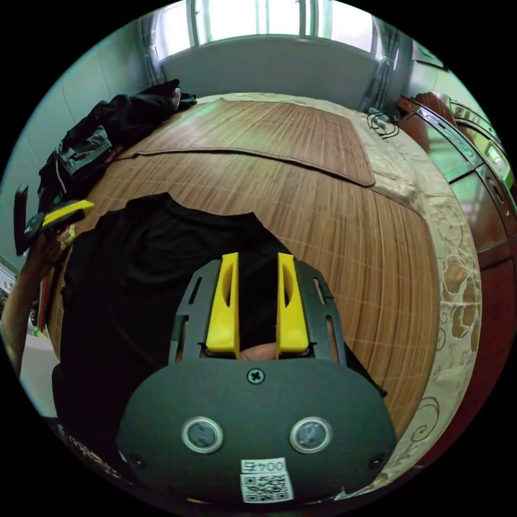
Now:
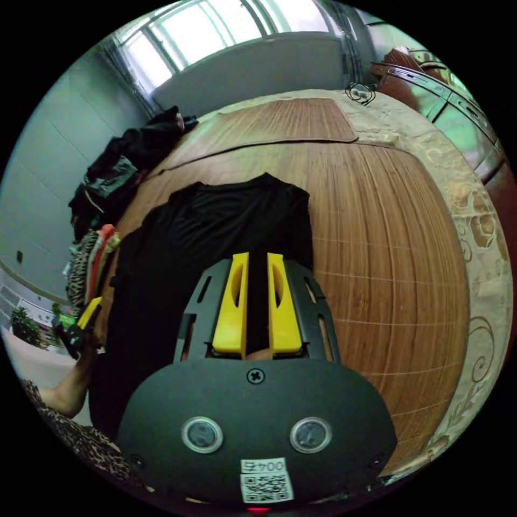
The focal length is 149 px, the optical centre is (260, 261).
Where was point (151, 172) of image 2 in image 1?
[126, 151]
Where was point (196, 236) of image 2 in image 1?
[153, 280]
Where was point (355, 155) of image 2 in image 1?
[368, 209]
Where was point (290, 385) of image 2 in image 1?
on the gripper
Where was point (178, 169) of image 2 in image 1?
[154, 158]
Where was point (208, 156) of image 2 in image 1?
[192, 152]
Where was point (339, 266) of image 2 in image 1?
hidden
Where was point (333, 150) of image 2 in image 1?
[346, 193]
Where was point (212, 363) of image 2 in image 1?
on the gripper
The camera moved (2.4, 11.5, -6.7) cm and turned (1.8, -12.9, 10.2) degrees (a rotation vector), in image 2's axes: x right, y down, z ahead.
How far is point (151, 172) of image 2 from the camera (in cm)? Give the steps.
In image 1: (126, 151)
Lens distortion: too large to triangulate
Estimated depth ~ 62.9 cm
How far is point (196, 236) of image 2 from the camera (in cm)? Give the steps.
In image 1: (153, 280)
Lens distortion: too large to triangulate
Estimated depth ~ 30.2 cm
